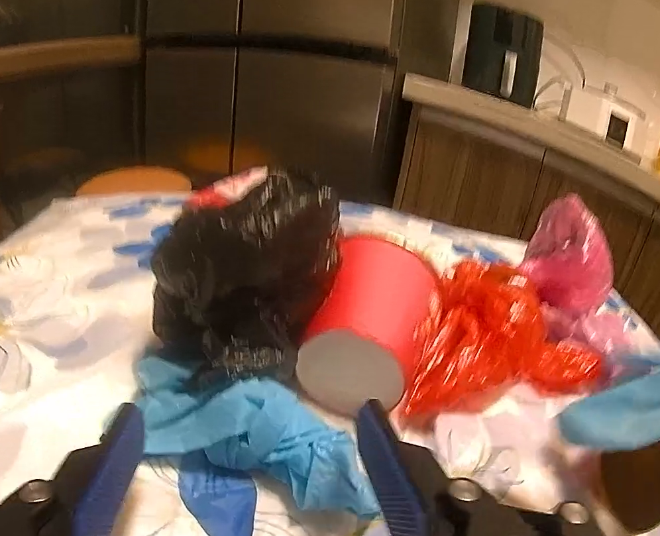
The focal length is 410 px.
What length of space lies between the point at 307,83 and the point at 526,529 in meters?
0.886

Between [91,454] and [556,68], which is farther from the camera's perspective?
[556,68]

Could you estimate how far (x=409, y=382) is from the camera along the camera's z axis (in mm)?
173

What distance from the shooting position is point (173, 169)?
43.11 inches

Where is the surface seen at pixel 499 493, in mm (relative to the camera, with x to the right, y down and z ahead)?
(86, 102, 162)

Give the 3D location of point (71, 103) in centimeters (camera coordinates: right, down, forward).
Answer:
(-67.9, -48.1, 90.4)

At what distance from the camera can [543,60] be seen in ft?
3.639

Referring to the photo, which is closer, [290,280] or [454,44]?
[290,280]

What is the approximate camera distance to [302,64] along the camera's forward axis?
31.87 inches

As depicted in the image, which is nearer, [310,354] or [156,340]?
[310,354]

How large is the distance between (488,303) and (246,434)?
0.149 metres

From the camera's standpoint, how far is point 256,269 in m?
0.142

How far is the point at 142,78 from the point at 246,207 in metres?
1.148

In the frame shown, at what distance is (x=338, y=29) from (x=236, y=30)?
0.259 m

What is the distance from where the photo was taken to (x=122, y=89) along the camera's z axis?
3.438ft

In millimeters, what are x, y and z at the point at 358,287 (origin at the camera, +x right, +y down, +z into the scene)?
(13, 9, 190)

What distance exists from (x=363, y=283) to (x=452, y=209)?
80.2 cm

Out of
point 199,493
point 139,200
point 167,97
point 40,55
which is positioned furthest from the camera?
point 167,97

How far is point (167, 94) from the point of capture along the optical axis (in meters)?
0.999

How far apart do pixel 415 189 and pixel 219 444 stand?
89.6 cm

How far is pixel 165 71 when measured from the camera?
3.190 feet

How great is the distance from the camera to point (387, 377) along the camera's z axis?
6.66 inches

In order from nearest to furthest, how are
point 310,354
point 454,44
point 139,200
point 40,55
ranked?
point 310,354
point 139,200
point 40,55
point 454,44
